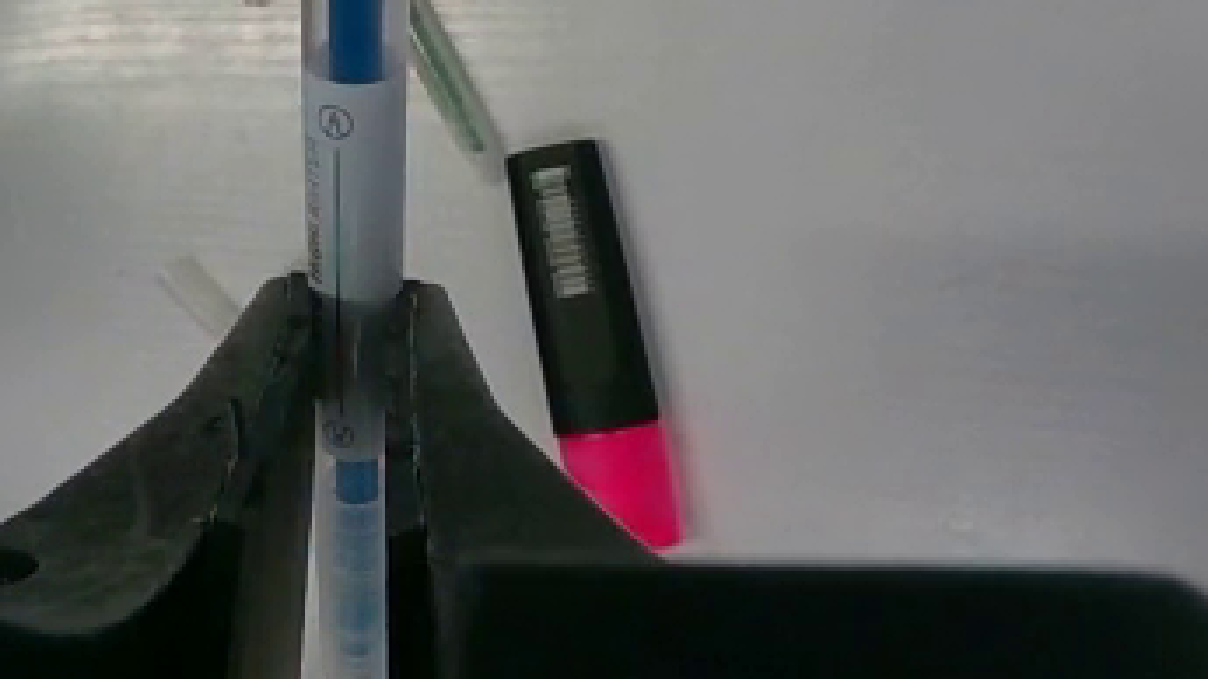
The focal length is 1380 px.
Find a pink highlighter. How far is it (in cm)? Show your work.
Pixel: (600, 383)
Edge pixels: (542, 361), (641, 338)
Span in pixels = √((641 − 542)² + (361 − 338)²) = 102 px
True span ≈ 2.5 cm
Depth = focal length × true span ÷ span in pixels = 1380 × 2.5 ÷ 102 = 33.8 cm
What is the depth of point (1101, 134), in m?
0.327
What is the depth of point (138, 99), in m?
0.384
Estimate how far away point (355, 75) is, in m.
0.125
